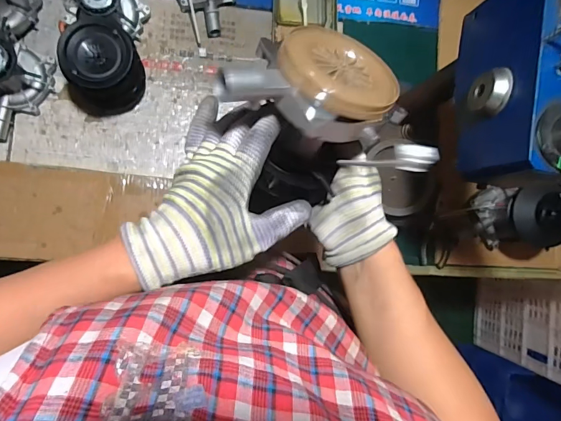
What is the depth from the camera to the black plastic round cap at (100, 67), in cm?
59.7
